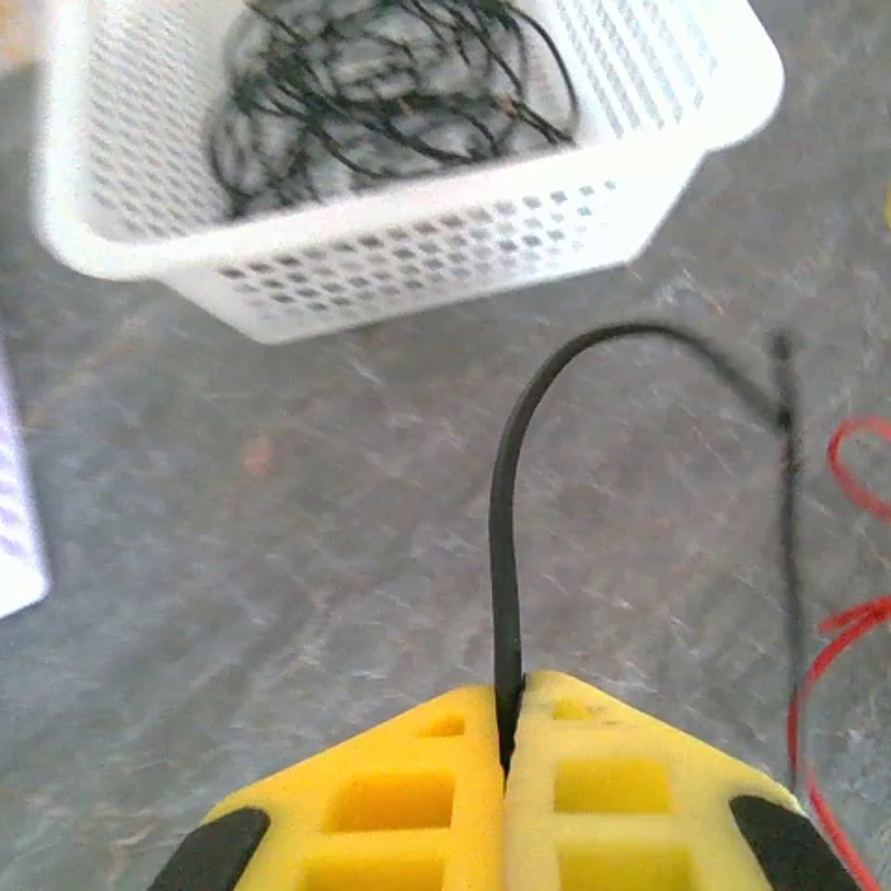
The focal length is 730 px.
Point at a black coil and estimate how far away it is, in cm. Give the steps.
Pixel: (353, 93)
Edges: (211, 115), (556, 49)
Size in pixels = √((556 - 211)² + (115 - 49)²) = 351 px
Actual size ≈ 19.5 cm
Depth = focal length · actual size / size in pixels = 730 · 19.5 / 351 = 40.6 cm
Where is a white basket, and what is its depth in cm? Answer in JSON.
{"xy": [678, 78], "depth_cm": 30.5}
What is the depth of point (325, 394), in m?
0.330
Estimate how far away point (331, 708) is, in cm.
26.8
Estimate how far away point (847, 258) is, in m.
0.347
